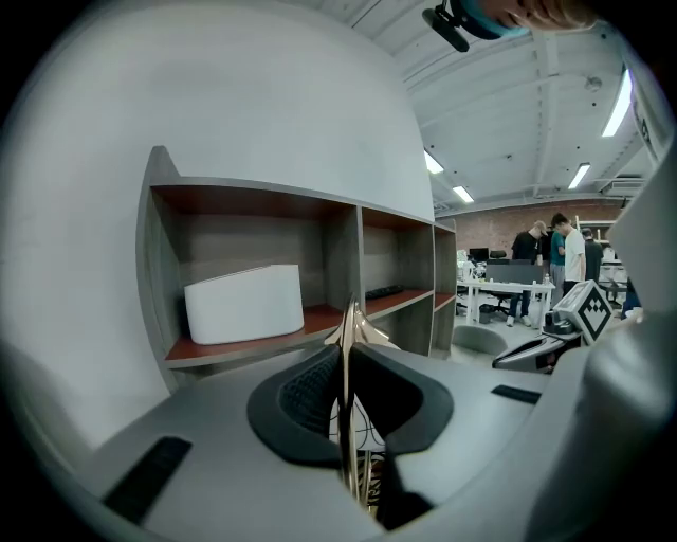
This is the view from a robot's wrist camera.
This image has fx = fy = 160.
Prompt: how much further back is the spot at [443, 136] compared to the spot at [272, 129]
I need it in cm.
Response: ~149.8 cm

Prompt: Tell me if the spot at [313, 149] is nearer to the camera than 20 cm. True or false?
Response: false

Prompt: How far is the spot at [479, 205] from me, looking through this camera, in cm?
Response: ~357.5 cm

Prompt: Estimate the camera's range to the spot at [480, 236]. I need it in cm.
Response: ~377.2 cm

